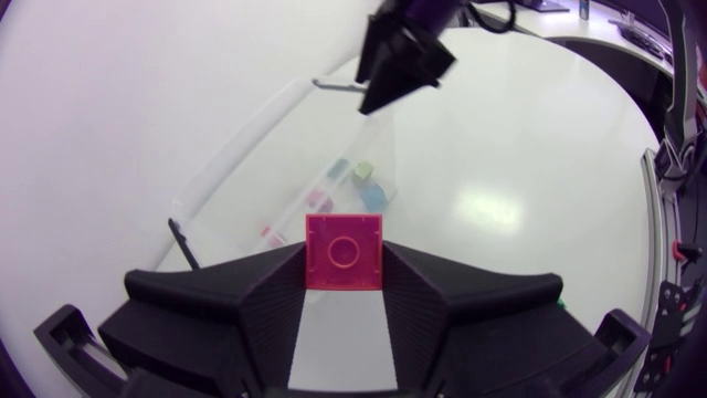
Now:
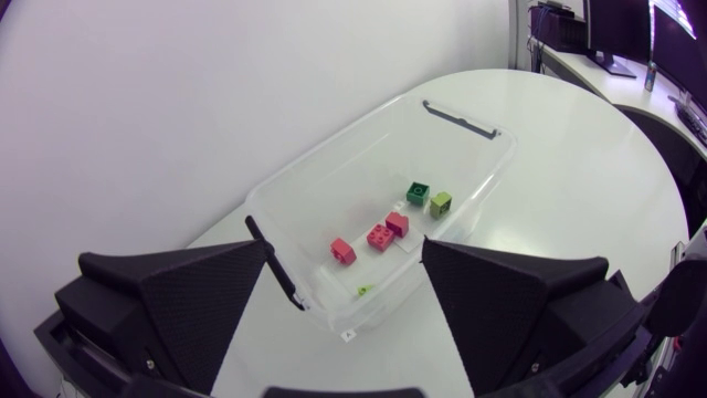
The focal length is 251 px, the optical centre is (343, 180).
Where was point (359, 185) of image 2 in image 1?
[274, 172]
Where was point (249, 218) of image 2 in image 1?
[170, 220]
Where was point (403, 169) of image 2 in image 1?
[319, 148]
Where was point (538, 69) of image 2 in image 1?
[466, 23]
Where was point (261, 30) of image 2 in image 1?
[172, 56]
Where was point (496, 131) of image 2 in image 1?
hidden
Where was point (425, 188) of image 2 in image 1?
[346, 161]
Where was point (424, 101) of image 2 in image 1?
[314, 79]
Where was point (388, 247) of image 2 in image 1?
hidden
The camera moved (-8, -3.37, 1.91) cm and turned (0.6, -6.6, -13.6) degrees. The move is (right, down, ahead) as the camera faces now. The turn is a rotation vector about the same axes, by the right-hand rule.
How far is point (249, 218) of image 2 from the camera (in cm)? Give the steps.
Match in image 1: (170, 220)
Lens distortion: too large to triangulate
Estimated depth ≈ 24.0 cm
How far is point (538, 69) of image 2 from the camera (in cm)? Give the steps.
Match in image 1: (466, 23)
Lens distortion: too large to triangulate
Estimated depth ≈ 99.9 cm
